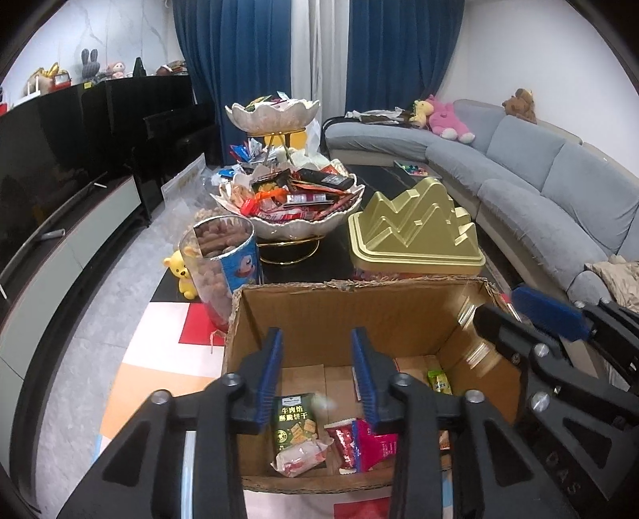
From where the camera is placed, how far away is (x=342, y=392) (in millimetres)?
261

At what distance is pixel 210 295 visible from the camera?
0.285 m

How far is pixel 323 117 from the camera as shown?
2102mm

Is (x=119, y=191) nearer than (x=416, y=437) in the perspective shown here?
No

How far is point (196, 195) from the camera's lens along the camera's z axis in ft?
1.406

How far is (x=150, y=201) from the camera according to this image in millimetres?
1474

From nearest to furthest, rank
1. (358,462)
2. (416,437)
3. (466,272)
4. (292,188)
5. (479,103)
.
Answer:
(416,437), (358,462), (466,272), (292,188), (479,103)

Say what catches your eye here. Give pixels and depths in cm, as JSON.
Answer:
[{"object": "cardboard box", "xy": [352, 319], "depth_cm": 22.1}]

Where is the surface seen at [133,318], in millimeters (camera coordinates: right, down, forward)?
(-782, 200, 820)

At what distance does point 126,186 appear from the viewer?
1073mm

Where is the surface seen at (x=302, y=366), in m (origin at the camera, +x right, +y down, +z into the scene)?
(-0.017, 0.114, 0.280)

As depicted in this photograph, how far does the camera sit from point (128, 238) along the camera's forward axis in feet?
4.065

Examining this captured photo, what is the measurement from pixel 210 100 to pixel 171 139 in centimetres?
95.7

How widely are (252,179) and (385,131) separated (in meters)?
1.497

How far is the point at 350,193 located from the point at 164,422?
0.422 meters

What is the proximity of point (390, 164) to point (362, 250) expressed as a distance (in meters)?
1.624

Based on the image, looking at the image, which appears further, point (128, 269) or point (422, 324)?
point (128, 269)

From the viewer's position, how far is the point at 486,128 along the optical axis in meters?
1.448
